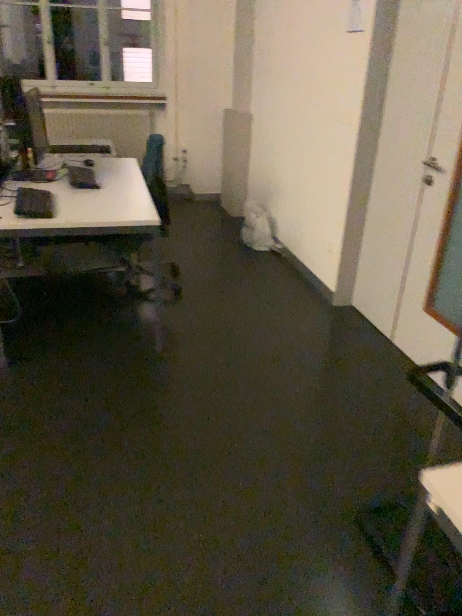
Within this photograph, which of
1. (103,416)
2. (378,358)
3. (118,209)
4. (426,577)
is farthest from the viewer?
(378,358)

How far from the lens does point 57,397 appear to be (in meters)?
2.31

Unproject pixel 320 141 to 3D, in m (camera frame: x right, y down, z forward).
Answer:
(0.59, -1.04, 3.32)

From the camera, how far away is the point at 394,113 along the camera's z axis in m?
2.67

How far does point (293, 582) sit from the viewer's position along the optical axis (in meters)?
1.54

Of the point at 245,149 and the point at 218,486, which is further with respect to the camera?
the point at 245,149

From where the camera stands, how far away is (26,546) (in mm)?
1609

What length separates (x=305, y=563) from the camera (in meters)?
1.60

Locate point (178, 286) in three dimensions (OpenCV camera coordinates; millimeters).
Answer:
(-354, -102, 3480)

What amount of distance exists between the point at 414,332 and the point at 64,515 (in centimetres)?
186

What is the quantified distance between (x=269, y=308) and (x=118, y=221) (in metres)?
1.19

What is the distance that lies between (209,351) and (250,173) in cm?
249

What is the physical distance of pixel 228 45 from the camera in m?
4.93

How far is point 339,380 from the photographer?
99.6 inches

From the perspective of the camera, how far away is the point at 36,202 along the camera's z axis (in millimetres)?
2514

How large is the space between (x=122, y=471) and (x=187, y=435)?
1.03 feet

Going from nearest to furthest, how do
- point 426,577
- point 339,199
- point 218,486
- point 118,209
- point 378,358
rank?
point 426,577 → point 218,486 → point 118,209 → point 378,358 → point 339,199

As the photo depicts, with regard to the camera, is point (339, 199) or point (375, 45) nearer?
point (375, 45)

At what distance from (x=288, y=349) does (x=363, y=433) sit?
0.73 meters

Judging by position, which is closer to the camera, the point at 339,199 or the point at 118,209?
the point at 118,209

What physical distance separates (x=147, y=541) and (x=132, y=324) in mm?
1493

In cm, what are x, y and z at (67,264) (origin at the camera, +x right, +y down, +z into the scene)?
(-117, -26, 369)

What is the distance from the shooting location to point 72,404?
2.27 m
